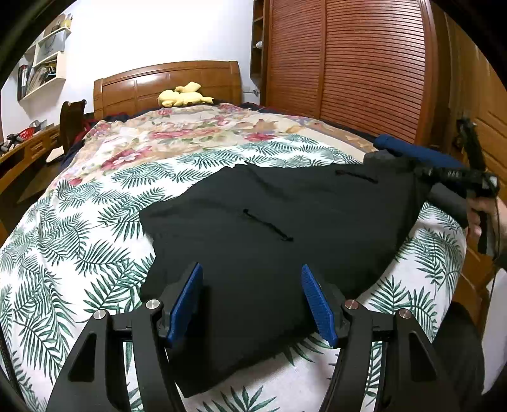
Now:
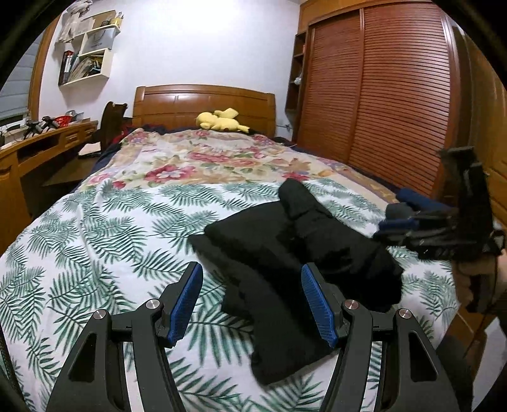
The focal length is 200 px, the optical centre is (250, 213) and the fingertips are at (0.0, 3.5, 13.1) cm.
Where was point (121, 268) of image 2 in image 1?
[65, 268]
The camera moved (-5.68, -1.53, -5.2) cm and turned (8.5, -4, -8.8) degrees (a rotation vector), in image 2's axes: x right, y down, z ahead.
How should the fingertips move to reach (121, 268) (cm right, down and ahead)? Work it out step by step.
Same point in image 1: (65, 268)
Lens distortion: too large to triangulate
Depth ≈ 21.8 cm
Right of the camera ≈ -17.3 cm
Down from the camera ≈ 7.4 cm
Offset = (right, down, depth) - fingertips = (-17.3, 7.4, 21.8) - (0.0, 3.5, 13.1) = (-17.3, 3.9, 8.7) cm
Would closing now pinch that exact spot? no
